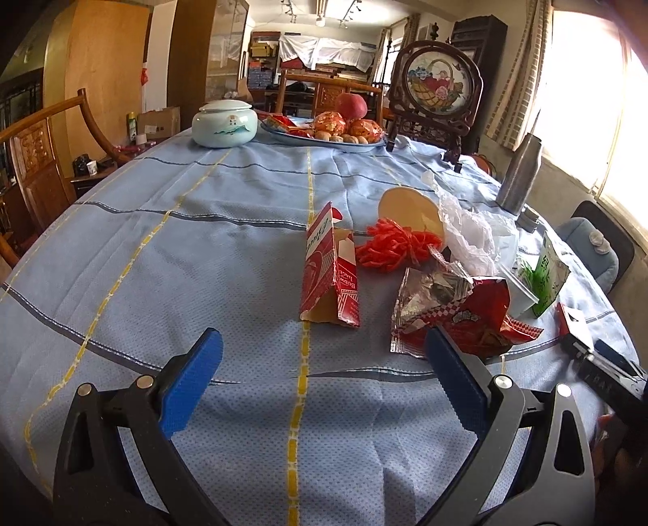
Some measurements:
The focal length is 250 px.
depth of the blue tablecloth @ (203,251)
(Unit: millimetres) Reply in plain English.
About 199mm.
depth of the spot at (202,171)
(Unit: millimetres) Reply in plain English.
About 327mm.
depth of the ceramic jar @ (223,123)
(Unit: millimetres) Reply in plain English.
About 388mm.
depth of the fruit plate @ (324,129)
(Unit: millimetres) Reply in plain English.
About 510mm.
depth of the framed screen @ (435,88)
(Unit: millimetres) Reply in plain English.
About 519mm.
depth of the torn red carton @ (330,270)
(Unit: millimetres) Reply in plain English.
About 154mm.
